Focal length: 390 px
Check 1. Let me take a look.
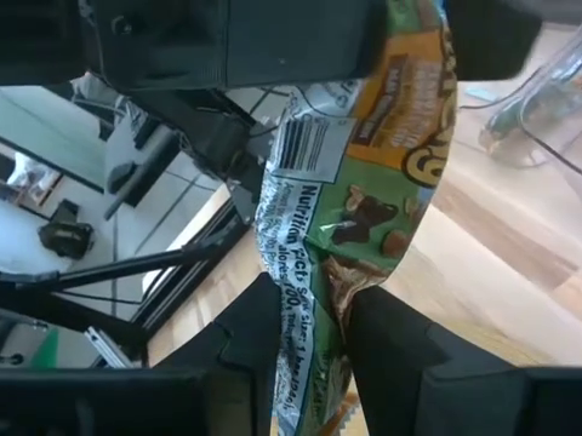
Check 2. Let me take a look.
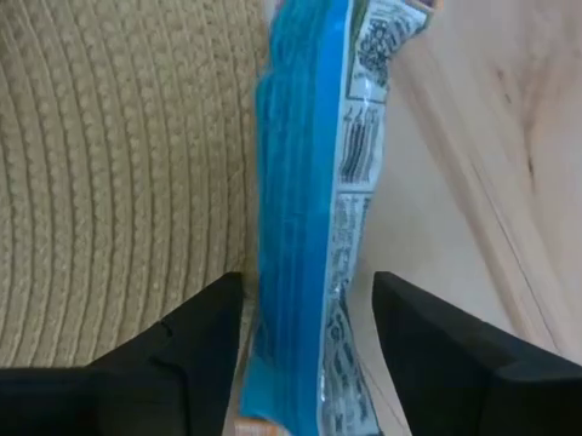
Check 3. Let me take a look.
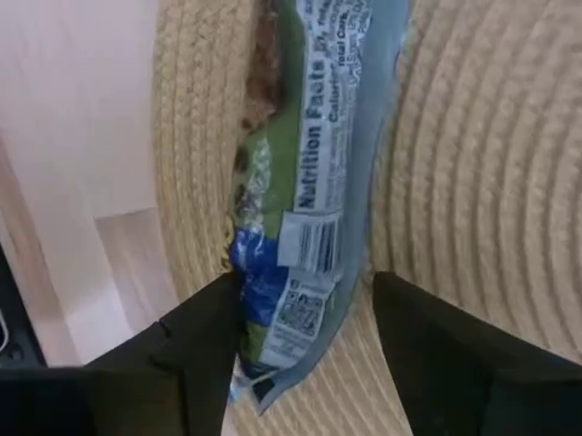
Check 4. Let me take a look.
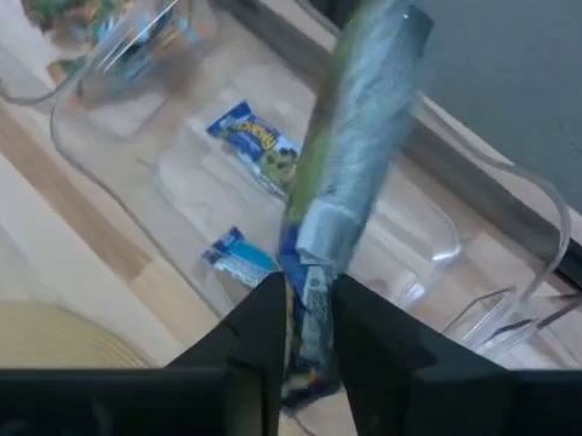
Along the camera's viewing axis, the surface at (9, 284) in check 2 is 0.100 metres out.
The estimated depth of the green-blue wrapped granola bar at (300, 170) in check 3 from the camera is 0.086 metres.
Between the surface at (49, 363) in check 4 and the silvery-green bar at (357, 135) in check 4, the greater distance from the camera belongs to the surface at (49, 363) in check 4.
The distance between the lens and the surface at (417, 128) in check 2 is 0.112 metres.
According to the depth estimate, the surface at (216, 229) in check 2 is 0.106 metres from the camera.
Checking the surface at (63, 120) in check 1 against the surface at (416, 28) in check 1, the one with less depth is the surface at (416, 28) in check 1.
